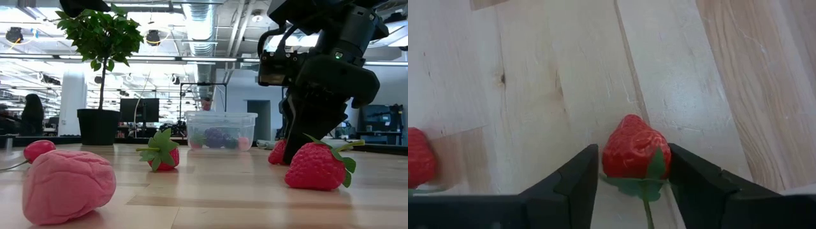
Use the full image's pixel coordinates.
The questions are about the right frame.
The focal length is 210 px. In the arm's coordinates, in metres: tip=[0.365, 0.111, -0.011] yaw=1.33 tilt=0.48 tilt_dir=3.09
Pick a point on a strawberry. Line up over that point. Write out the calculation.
Strawberry: at (633, 151)
Spot straight below the gripper: (633, 150)
Gap right in the picture ≈ 0.000 m
Gap up in the picture ≈ 0.002 m
Picture right, in the arm's axes = (cos(yaw), sin(yaw)) = (cos(1.33), sin(1.33)) = (0.238, 0.971)
Picture up, in the arm's axes = (-sin(yaw), cos(yaw)) = (-0.971, 0.238)
Move = gap right × picture right + gap up × picture up = 0.000 × (0.238, 0.971) + 0.002 × (-0.971, 0.238) = (-0.002, 0.000) m
New position = tip + move = (0.365, 0.111) + (-0.002, 0.000) = (0.363, 0.111) m
Distance to move = √((-0.002)² + 0.000²) = 0.002 m
Lined up before moving (within 0.02 m)? 0.002 < 0.02, so yes
